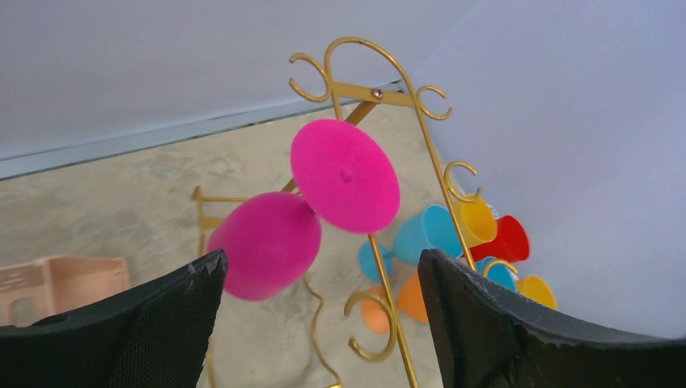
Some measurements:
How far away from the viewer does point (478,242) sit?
Approximately 55.3 centimeters.
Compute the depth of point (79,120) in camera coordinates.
Approximately 40.9 centimeters.
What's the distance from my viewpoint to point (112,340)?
Approximately 7.4 centimeters.
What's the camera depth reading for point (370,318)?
Approximately 56.7 centimeters.
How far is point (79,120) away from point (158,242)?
Approximately 17.1 centimeters.
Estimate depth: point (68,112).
Approximately 38.7 centimeters.
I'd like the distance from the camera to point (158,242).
Approximately 44.3 centimeters.
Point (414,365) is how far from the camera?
Approximately 57.8 centimeters.
